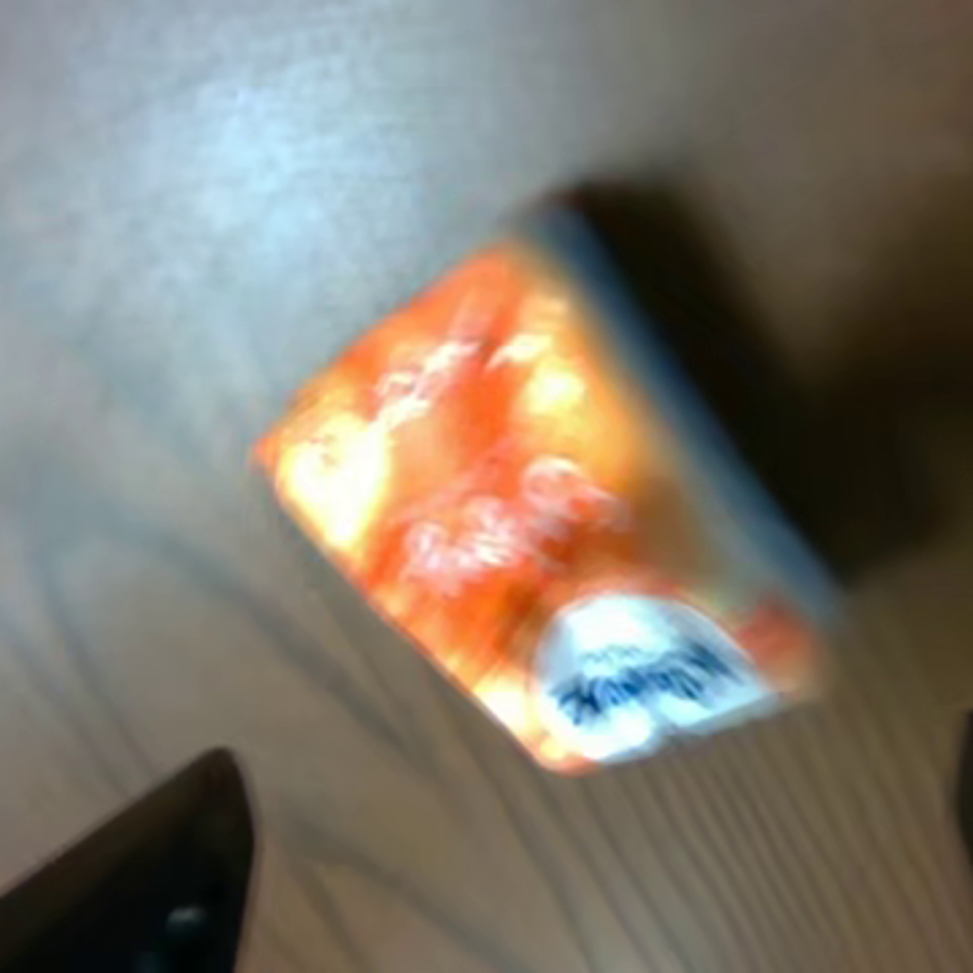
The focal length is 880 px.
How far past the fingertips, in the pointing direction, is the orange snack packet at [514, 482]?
It's 30 millimetres.
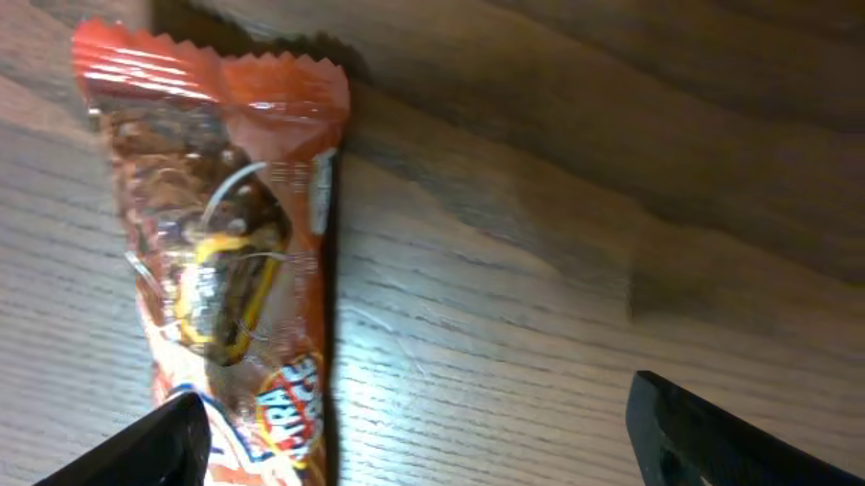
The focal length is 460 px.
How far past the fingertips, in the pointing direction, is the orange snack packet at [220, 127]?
It's 17 millimetres.
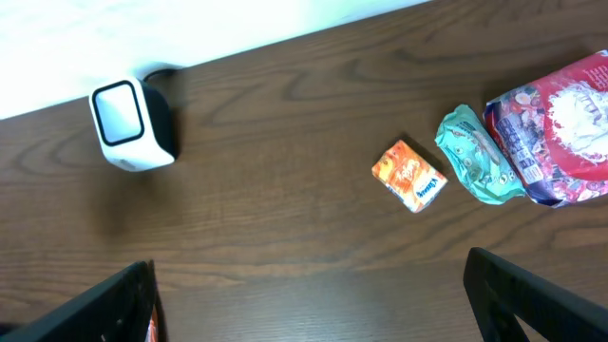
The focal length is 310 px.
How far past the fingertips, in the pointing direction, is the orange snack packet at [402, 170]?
It's 259 millimetres.
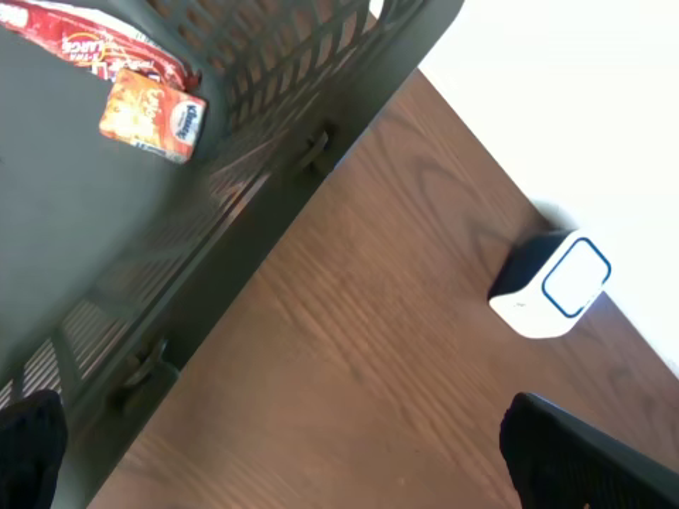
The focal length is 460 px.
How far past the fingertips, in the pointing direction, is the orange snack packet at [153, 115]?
It's 305 millimetres.
